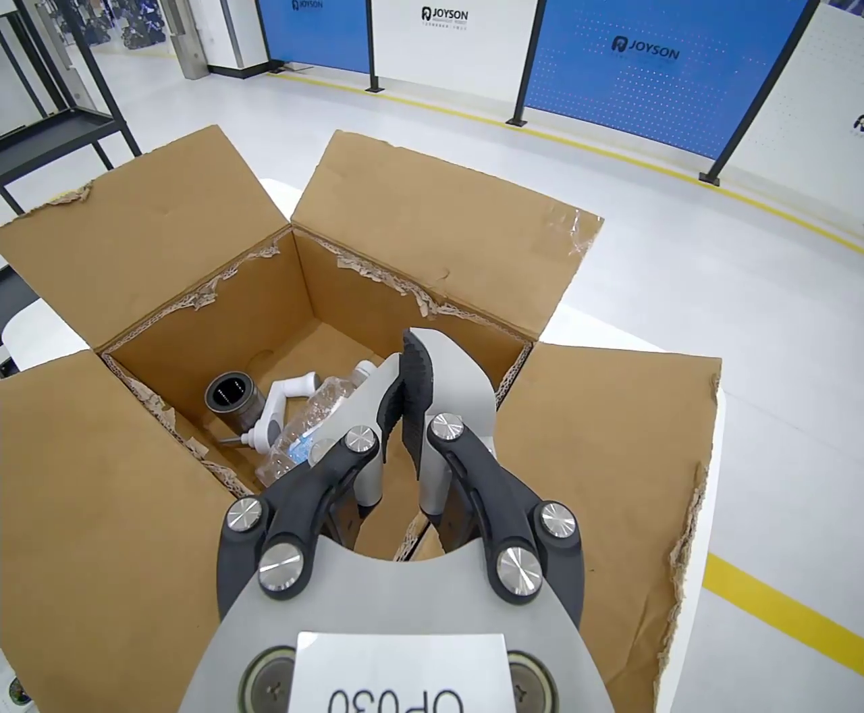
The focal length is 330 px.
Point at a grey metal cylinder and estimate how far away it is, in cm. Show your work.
Pixel: (232, 394)
Edges: (215, 379), (257, 419)
Apparent size = √((257 - 215)² + (419 - 379)²) = 58 px
True size ≈ 6.2 cm
Depth = focal length × true size / apparent size = 330 × 6.2 / 58 = 35.3 cm
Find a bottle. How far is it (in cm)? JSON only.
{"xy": [289, 449], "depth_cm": 33.9}
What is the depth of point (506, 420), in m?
0.229
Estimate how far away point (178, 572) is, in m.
0.173
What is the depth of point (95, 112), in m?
0.907
